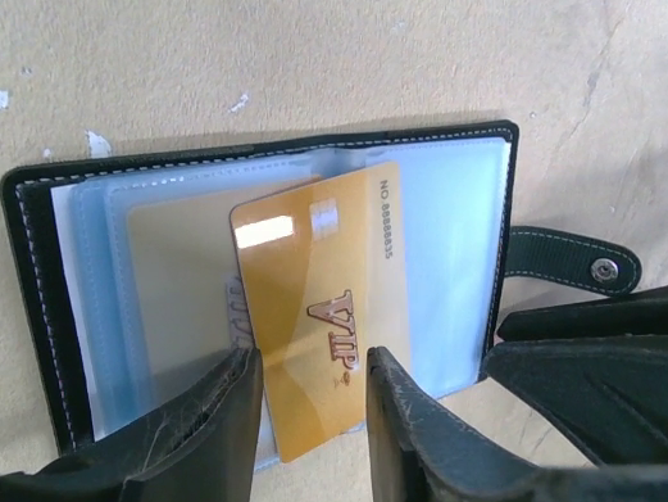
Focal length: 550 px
Q: How far away does pixel (28,379) sit from the point where this was shot? No need to be exact. Don't use digits.
A: one hundred thirty-four millimetres
Q: How far is pixel (28,379) to pixel (110,62)? No need to be exact. Don't use digits.
A: seventy-eight millimetres
Q: Which sits closer to the camera, pixel (458,143) or pixel (110,62), in this frame?
A: pixel (110,62)
Q: Need depth of pixel (103,279) from the camera. No need to be exact. Don't use digits.
A: one hundred thirty millimetres
Q: Where along the depth axis is pixel (291,171), counting from the camera? No need to be exact. Don't use digits.
A: one hundred forty-nine millimetres
Q: Say whether pixel (468,392) is located less than 100 millimetres from the camera that shot this. Return a boolean.
A: false
Q: In this picture, how far from the camera is pixel (308,479)? No need to be exact. Don't use digits.
A: one hundred ninety-six millimetres
